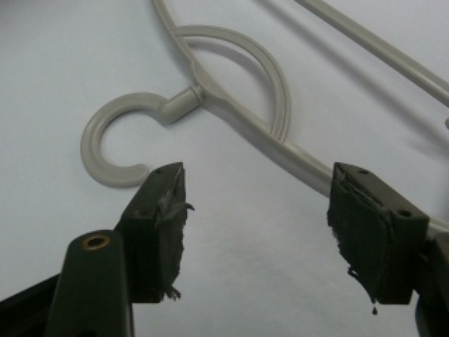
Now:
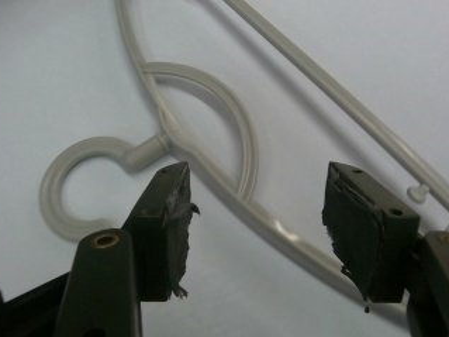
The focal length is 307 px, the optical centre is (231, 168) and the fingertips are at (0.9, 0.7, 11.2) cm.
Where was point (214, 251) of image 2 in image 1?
[252, 191]
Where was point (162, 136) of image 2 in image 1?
[196, 87]
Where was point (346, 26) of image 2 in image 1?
out of view
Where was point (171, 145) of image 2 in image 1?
[204, 96]
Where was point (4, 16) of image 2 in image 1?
out of view
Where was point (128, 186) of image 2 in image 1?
[164, 137]
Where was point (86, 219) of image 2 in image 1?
[125, 165]
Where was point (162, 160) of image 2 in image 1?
[195, 112]
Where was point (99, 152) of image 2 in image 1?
[135, 107]
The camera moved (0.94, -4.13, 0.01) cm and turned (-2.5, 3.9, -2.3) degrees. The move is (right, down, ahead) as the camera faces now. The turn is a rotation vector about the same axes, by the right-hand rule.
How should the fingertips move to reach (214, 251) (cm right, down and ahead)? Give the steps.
Same point in image 1: (252, 191)
Lens distortion: small
With the camera's turn undone = (252, 191) rotated by (2.5, -3.9, 2.3) degrees = (230, 178)
Shift in y = 178 - 251 = -73 px
Pixels from centre = 178 - 168 = 10 px
Depth = (focal length * move down - pixels from centre * move ahead) / shift = (307 * (-4.13) - 10 * 0.01) / (-73) = (-1267.91 - 0.1) / (-73) = -1268.01 / (-73) = 17.4 cm
Right of the camera = (x - centre x) * depth / focal length = (214 - 231) * 17.4 / 307 = -1.0 cm
Down from the camera = (y - centre y) * depth / focal length = (251 - 168) * 17.4 / 307 = 4.7 cm
From the fingertips = (right, down, depth) - fingertips = (-1.0, 4.7, 17.4) - (0.9, 0.7, 11.2) = (-1.9, 4.0, 6.2) cm
Between the fingers? no
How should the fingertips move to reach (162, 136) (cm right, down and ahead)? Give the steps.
Same point in image 1: (196, 87)
Lens distortion: small
With the camera's turn undone = (196, 87) rotated by (2.5, -3.9, 2.3) degrees = (178, 70)
Shift in y = 70 - 136 = -66 px
Pixels from centre = 70 - 168 = -98 px
Depth = (focal length * move down - pixels from centre * move ahead) / shift = (307 * (-4.13) - (-98) * 0.01) / (-66) = (-1267.91 - (-0.98)) / (-66) = -1266.93 / (-66) = 19.2 cm
Right of the camera = (x - centre x) * depth / focal length = (162 - 231) * 19.2 / 307 = -4.3 cm
Down from the camera = (y - centre y) * depth / focal length = (136 - 168) * 19.2 / 307 = -2.0 cm
From the fingertips = (right, down, depth) - fingertips = (-4.3, -2.0, 19.2) - (0.9, 0.7, 11.2) = (-5.2, -2.7, 8.0) cm
Between the fingers? no
